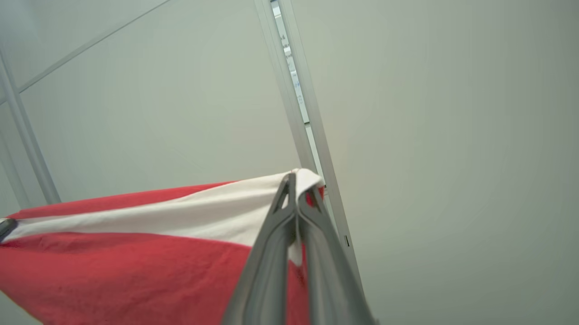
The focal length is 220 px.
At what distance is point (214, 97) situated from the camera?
0.551 metres

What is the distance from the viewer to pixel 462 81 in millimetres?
437

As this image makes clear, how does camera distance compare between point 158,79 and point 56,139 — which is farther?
point 56,139

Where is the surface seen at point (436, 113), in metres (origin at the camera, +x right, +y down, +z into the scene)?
(0.306, -0.100, 0.458)

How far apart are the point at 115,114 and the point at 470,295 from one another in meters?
1.046

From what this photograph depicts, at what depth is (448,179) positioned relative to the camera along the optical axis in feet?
1.576

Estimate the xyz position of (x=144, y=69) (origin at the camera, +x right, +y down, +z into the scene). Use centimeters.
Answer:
(-37.7, -24.0, 56.9)

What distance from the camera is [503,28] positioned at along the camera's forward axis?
401 mm

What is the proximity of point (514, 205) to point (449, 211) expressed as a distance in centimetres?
13.0

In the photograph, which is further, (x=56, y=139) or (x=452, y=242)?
(x=56, y=139)

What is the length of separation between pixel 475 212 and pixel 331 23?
51.9 centimetres

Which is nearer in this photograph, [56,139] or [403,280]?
[403,280]

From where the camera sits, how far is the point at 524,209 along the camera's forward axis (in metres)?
0.461

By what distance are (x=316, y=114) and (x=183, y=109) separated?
0.343 metres

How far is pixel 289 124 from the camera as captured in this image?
529mm

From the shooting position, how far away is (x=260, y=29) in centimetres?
49.4

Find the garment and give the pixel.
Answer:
(136, 257)

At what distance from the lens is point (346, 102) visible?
48.8cm
